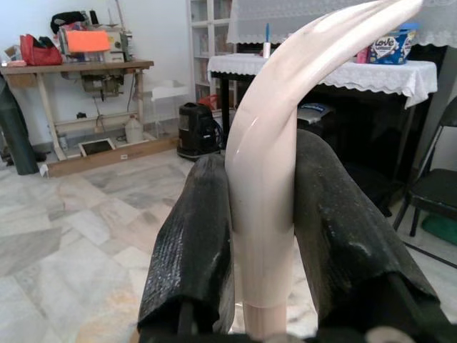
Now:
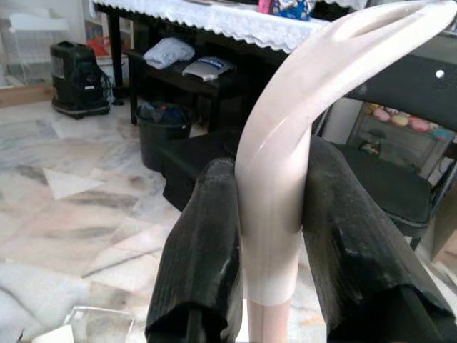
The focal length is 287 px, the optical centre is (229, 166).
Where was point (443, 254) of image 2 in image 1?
out of view
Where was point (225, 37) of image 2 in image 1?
[327, 86]
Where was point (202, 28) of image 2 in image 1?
hidden
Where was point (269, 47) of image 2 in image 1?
[369, 90]
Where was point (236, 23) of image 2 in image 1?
[337, 74]
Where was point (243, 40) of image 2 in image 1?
[344, 87]
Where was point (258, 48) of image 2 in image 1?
[359, 91]
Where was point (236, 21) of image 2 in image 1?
[337, 73]
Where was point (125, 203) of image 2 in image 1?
hidden
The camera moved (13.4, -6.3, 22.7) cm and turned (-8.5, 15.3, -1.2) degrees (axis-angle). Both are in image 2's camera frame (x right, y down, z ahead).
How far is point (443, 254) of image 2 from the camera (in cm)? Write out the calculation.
Same point in image 1: out of view, so can't triangulate
Estimated depth ≈ 115.3 cm
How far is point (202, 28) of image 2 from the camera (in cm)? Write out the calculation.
Same point in image 1: hidden, so can't triangulate
Estimated depth ≈ 133.2 cm
